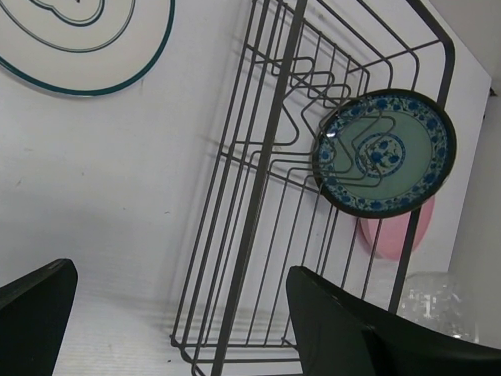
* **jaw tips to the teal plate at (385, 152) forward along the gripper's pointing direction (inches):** 11
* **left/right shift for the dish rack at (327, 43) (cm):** 16 right
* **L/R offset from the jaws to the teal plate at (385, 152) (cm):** 22 right
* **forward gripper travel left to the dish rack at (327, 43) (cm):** 40
